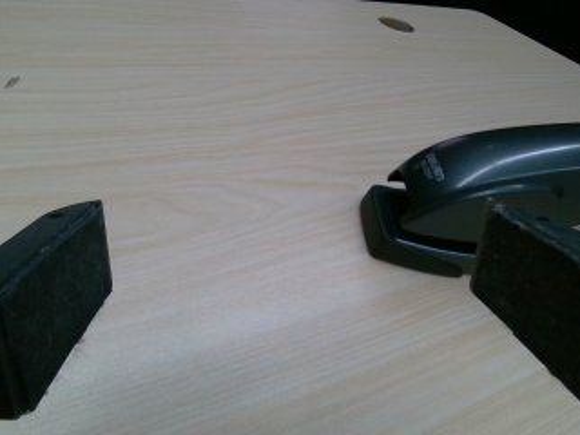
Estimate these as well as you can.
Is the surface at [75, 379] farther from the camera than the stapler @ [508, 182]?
Nope.
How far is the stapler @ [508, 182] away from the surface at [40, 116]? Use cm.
25.5 cm.
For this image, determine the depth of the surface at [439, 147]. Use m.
0.197 m.
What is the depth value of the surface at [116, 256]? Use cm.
17.2 cm.
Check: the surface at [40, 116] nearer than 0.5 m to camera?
Yep.
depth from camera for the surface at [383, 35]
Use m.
0.480 m.
